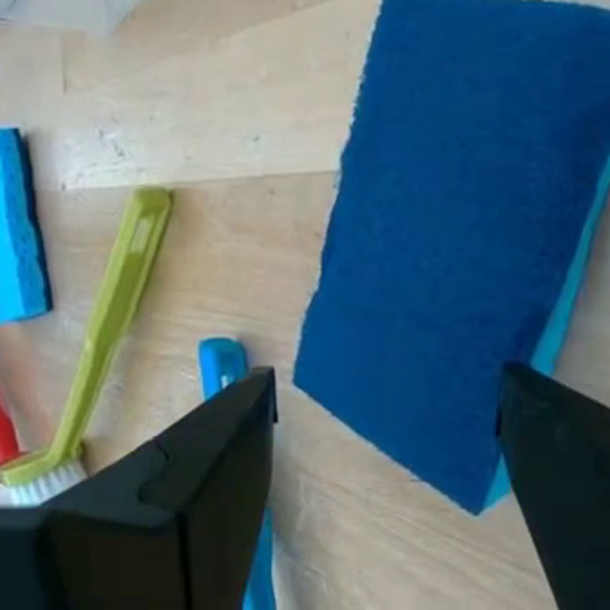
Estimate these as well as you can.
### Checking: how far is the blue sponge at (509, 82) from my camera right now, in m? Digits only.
0.116

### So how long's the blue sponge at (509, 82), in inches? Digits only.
4.1

